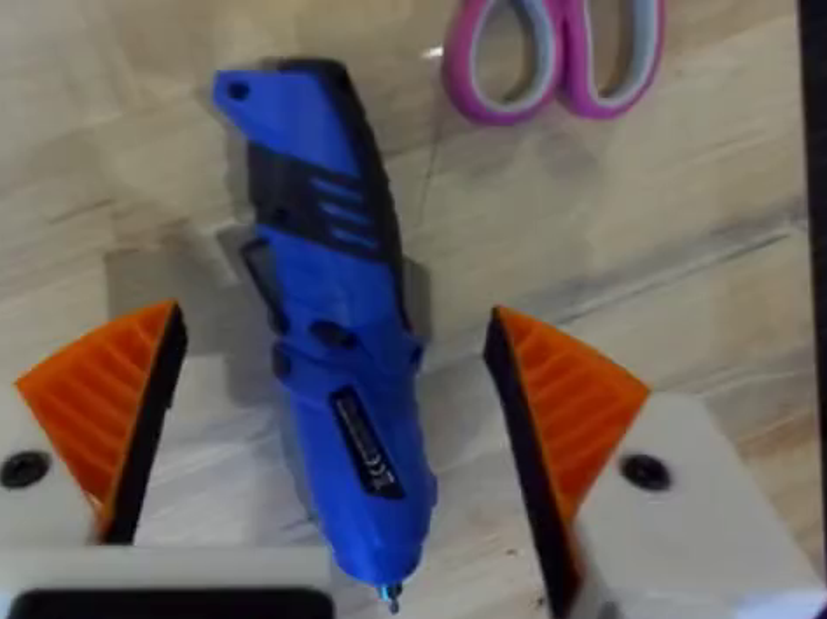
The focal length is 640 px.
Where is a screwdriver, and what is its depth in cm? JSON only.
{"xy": [333, 315], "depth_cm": 21.7}
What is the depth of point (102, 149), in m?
0.23
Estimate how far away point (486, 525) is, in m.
0.30
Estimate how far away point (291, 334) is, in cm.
22.4
